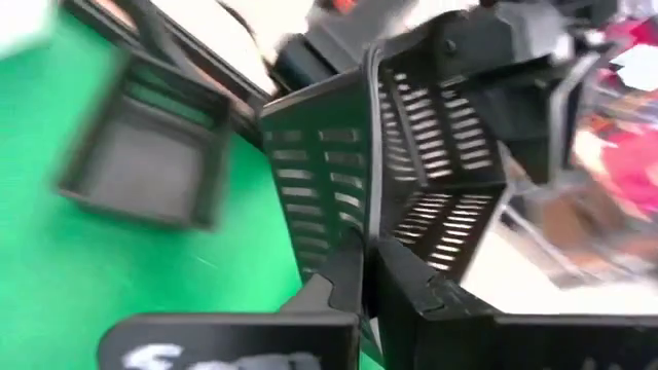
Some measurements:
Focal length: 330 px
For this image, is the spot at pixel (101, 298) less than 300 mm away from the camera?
yes

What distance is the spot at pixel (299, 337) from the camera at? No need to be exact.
about 36 mm

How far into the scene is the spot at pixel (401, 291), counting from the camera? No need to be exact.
about 68 mm

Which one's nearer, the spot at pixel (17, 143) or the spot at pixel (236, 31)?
the spot at pixel (17, 143)

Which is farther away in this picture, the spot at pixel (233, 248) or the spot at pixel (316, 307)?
the spot at pixel (233, 248)

